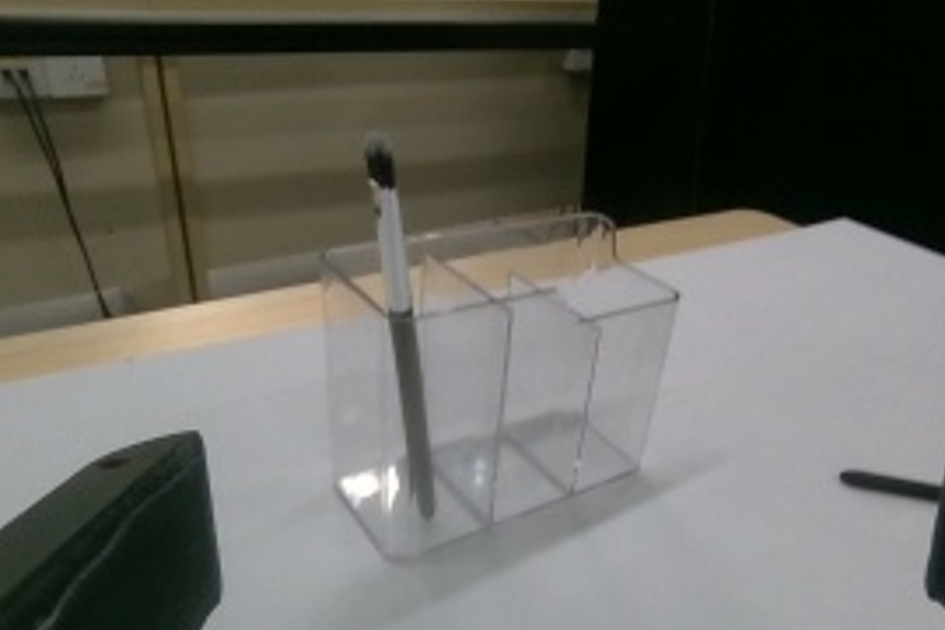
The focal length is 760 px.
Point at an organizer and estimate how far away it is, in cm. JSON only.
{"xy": [544, 316], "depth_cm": 25.8}
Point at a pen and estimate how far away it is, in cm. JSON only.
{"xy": [421, 442], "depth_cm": 25.6}
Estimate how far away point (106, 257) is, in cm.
135.4
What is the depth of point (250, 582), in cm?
26.8
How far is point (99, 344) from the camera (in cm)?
44.3
